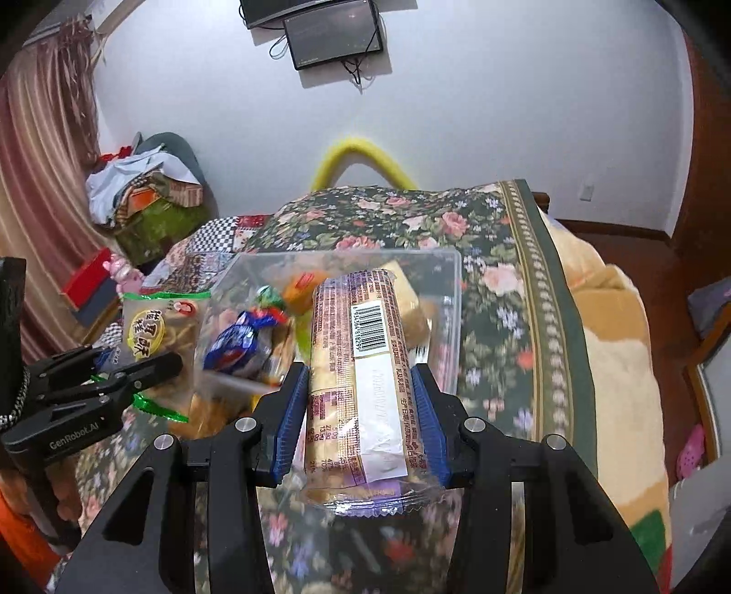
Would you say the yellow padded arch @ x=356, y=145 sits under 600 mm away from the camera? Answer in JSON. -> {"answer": false}
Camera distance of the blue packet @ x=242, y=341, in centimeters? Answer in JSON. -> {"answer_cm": 23.7}
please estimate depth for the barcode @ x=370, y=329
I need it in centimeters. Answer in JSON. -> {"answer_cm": 12.1}
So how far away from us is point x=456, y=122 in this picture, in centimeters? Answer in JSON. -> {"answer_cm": 101.8}
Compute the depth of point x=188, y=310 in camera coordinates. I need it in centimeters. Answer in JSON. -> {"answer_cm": 17.8}
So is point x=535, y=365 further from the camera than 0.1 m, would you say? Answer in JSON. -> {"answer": true}
